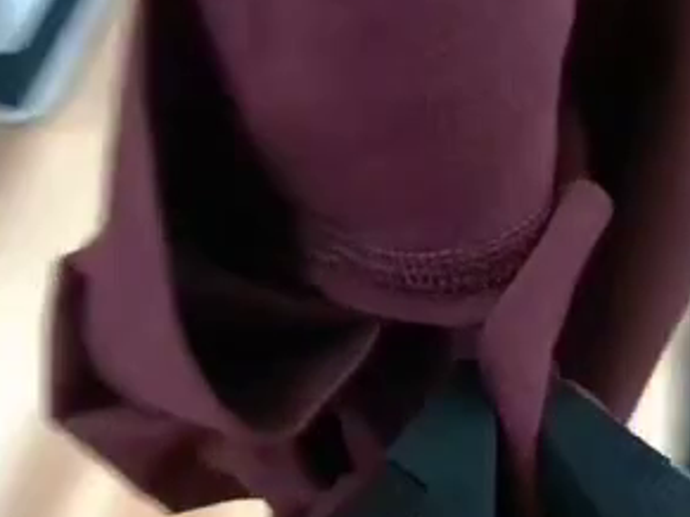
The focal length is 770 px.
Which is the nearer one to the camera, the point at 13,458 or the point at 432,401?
the point at 432,401

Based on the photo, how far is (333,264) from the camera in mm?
110

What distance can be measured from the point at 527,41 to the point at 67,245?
30.8 centimetres

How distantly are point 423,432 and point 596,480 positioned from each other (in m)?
0.020

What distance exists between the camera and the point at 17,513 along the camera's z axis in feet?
1.072

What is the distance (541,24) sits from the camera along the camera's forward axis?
0.286ft

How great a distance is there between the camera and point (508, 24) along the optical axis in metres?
0.086

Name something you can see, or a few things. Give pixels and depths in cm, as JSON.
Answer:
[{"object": "maroon cloth", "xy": [425, 186], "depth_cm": 9.7}, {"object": "stitched hem", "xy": [425, 266], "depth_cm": 10.3}]

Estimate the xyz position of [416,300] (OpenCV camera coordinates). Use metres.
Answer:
(0.010, 0.006, 0.103)

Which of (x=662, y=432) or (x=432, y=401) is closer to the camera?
(x=432, y=401)

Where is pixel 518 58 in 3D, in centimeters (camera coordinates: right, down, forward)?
(2.0, -2.3, 8.8)

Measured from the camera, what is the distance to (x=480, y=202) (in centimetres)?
9.6

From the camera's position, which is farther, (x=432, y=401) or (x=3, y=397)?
(x=3, y=397)

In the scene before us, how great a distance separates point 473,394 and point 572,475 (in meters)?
0.023

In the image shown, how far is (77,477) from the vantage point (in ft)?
1.099

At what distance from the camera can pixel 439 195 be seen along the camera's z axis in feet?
0.319

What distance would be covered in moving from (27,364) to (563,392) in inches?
11.78

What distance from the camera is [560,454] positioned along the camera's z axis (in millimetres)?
75
